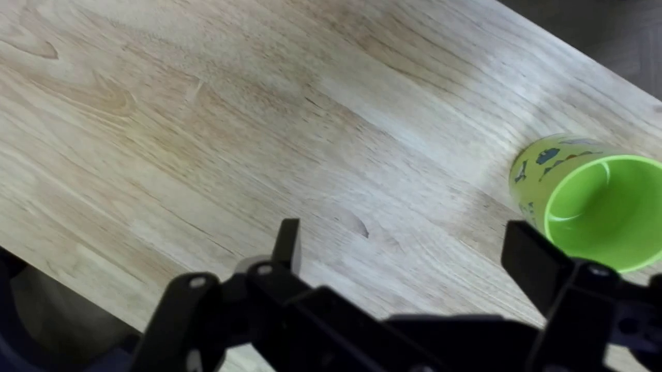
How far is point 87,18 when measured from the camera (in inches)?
14.83

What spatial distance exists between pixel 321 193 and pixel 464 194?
0.456 feet

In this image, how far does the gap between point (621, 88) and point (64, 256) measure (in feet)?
2.015

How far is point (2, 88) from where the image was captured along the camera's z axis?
0.416 m

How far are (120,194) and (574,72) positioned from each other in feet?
1.532

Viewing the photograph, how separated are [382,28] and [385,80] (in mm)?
44

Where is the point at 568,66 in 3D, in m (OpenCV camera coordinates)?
(0.196, -0.101, 0.316)

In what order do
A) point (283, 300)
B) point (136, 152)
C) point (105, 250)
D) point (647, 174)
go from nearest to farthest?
point (283, 300)
point (647, 174)
point (136, 152)
point (105, 250)

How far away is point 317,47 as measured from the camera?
347mm

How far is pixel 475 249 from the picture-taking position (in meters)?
0.376

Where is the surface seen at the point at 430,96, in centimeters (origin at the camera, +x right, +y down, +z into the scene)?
(8.8, -8.2, 34.2)

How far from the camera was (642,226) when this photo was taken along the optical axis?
0.911ft

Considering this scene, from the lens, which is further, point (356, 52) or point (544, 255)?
point (356, 52)

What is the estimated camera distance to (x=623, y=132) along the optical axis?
0.323 m

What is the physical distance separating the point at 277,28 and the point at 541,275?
30.6 cm

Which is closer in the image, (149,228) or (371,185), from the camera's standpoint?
(371,185)

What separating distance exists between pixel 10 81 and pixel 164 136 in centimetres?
18.5

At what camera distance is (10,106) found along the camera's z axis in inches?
16.56

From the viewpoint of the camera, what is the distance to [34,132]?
1.393ft

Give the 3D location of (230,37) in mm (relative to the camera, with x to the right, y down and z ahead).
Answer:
(-97, -142, 358)

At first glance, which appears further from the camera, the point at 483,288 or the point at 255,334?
the point at 483,288

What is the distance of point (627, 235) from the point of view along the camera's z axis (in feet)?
0.938

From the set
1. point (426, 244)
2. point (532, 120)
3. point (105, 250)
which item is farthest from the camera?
point (105, 250)
